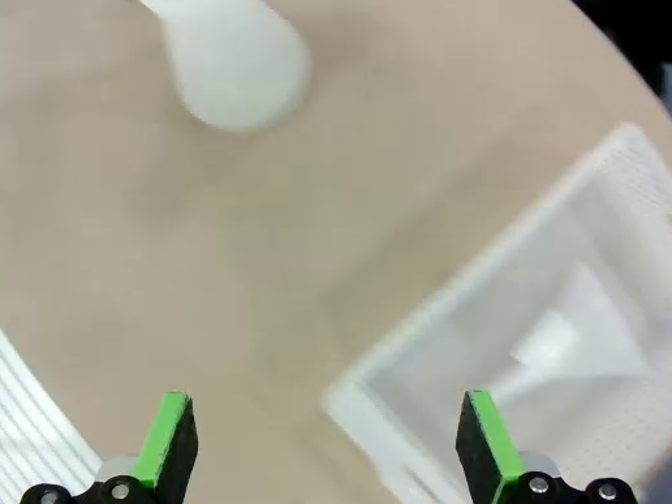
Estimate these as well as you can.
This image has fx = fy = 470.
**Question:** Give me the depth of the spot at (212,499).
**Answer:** 369 mm

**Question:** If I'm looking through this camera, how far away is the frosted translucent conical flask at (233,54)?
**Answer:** 273 mm

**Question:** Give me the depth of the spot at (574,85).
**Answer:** 364 mm

